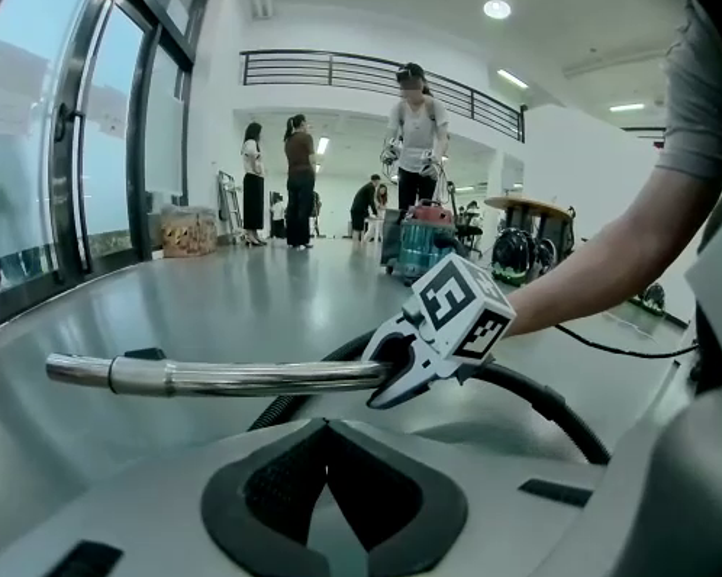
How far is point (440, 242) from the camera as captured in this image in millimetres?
1141

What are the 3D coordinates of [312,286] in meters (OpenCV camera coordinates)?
(-0.239, -0.013, 1.064)

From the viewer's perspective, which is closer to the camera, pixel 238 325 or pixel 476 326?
pixel 476 326

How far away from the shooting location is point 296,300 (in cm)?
84.4

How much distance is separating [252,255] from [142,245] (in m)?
1.077

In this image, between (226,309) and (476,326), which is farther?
(226,309)

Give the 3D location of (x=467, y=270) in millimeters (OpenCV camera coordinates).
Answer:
(98, -18, 198)

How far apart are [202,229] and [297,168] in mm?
1320

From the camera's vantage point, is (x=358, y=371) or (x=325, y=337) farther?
(x=325, y=337)

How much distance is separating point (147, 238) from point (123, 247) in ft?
0.904

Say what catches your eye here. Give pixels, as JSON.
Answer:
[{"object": "wand", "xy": [238, 374]}]

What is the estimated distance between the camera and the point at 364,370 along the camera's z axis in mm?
258

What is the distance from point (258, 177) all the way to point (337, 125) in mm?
2567

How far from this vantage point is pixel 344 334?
0.614 meters

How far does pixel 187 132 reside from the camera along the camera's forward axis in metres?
1.944

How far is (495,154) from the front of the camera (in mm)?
4326

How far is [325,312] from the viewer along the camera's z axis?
762 mm

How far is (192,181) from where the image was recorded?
2162 mm
